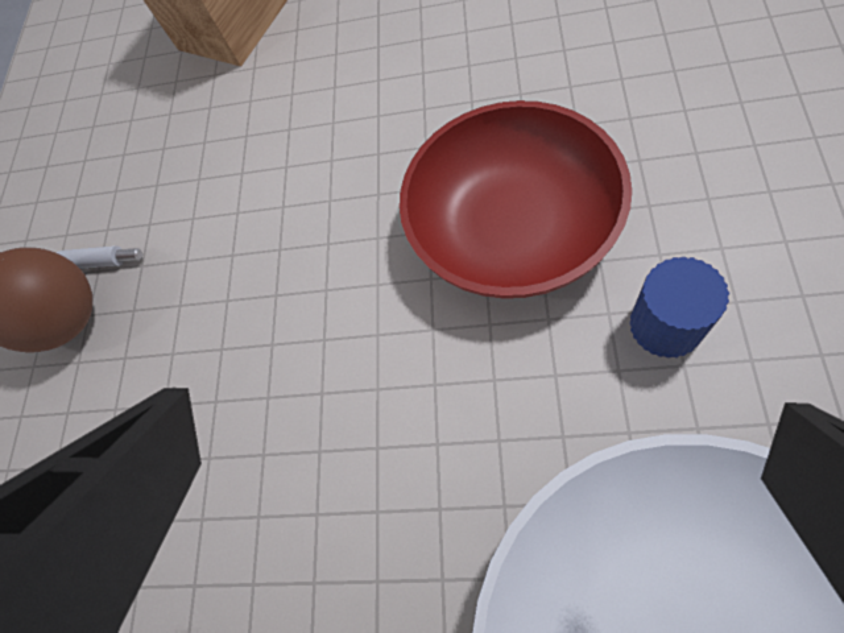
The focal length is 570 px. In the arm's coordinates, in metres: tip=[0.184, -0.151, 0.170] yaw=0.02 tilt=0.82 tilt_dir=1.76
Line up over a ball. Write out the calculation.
Ball: pixel (41, 300)
Spot straight below the gripper: (505, 489)
Gap right in the image: about -0.172 m
Gap up in the image: about 0.063 m
Image right, in the arm's axes = (cos(yaw), sin(yaw)) = (cos(0.02), sin(0.02)) = (1.000, 0.020)
Image up, in the arm's axes = (-sin(yaw), cos(yaw)) = (-0.020, 1.000)
Move = gap right * image right + gap up * image up = -0.172 * (1.000, 0.020) + 0.063 * (-0.020, 1.000) = (-0.173, 0.060) m
Goal = tip + move = (0.184, -0.151) + (-0.173, 0.060) = (0.011, -0.091) m
Distance to move = sqrt((-0.173)^2 + 0.060^2) = 0.183 m
Lined up before the move (within 0.02 m)? 0.183 >= 0.02, so no
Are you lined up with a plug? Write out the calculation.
Plug: pixel (102, 256)
Spot straight below the gripper: (505, 489)
Gap right in the image: about -0.174 m
Gap up in the image: about 0.096 m
Image right, in the arm's axes = (cos(yaw), sin(yaw)) = (cos(0.02), sin(0.02)) = (1.000, 0.020)
Image up, in the arm's axes = (-sin(yaw), cos(yaw)) = (-0.020, 1.000)
Move = gap right * image right + gap up * image up = -0.174 * (1.000, 0.020) + 0.096 * (-0.020, 1.000) = (-0.176, 0.093) m
Goal = tip + move = (0.184, -0.151) + (-0.176, 0.093) = (0.008, -0.058) m
Distance to move = sqrt((-0.176)^2 + 0.093^2) = 0.199 m
Lined up (within 0.02 m)? 0.199 >= 0.02, so no
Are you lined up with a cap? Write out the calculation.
Cap: pixel (678, 306)
Spot straight below the gripper: (505, 489)
Gap right in the image: about 0.055 m
Gap up in the image: about 0.052 m
Image right, in the arm's axes = (cos(yaw), sin(yaw)) = (cos(0.02), sin(0.02)) = (1.000, 0.020)
Image up, in the arm's axes = (-sin(yaw), cos(yaw)) = (-0.020, 1.000)
Move = gap right * image right + gap up * image up = 0.055 * (1.000, 0.020) + 0.052 * (-0.020, 1.000) = (0.054, 0.053) m
Goal = tip + move = (0.184, -0.151) + (0.054, 0.053) = (0.238, -0.098) m
Distance to move = sqrt(0.054^2 + 0.053^2) = 0.076 m
Lined up (within 0.02 m)? 0.076 >= 0.02, so no
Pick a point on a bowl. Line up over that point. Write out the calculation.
Bowl: pixel (516, 198)
Spot straight below the gripper: (505, 489)
Gap right in the image: about 0.007 m
Gap up in the image: about 0.113 m
Image right, in the arm's axes = (cos(yaw), sin(yaw)) = (cos(0.02), sin(0.02)) = (1.000, 0.020)
Image up, in the arm's axes = (-sin(yaw), cos(yaw)) = (-0.020, 1.000)
Move = gap right * image right + gap up * image up = 0.007 * (1.000, 0.020) + 0.113 * (-0.020, 1.000) = (0.005, 0.113) m
Goal = tip + move = (0.184, -0.151) + (0.005, 0.113) = (0.189, -0.038) m
Distance to move = sqrt(0.005^2 + 0.113^2) = 0.113 m
Lined up before the move (within 0.02 m)? 0.113 >= 0.02, so no
